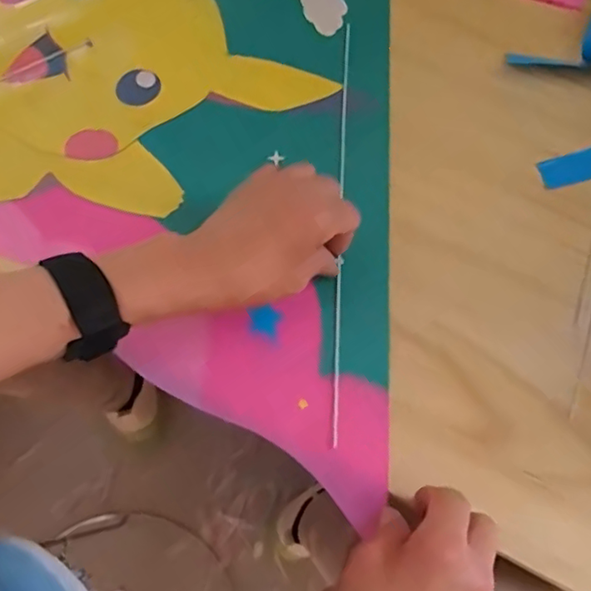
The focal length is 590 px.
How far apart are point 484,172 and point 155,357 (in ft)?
0.97

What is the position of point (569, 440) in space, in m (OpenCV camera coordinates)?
(0.191, 0.101, 0.411)

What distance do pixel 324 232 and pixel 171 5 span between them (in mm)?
289

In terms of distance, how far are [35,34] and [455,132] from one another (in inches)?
14.62

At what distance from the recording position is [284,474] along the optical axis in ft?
2.88

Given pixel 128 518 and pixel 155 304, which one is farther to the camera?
pixel 128 518

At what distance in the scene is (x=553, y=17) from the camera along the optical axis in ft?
1.69

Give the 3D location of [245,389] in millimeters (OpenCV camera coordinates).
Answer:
(-36, 68, 428)

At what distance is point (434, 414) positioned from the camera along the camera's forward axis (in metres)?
0.43

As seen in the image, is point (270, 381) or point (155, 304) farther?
point (270, 381)

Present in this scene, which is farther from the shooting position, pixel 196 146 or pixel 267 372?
pixel 196 146

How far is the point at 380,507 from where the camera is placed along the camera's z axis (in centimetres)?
39.0

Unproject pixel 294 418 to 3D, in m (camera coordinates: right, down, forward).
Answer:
(-0.001, 0.087, 0.418)

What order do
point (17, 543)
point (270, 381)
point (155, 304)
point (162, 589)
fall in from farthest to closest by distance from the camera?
1. point (162, 589)
2. point (17, 543)
3. point (270, 381)
4. point (155, 304)

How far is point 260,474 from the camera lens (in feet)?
2.90

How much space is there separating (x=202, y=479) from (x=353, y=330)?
0.57 m

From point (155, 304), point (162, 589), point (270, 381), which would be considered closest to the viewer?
point (155, 304)

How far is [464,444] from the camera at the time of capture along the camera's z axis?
42.0cm

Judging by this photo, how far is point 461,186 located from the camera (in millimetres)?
473

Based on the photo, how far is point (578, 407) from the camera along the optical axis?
418 mm

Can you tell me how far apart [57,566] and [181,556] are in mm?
440

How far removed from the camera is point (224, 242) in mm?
351
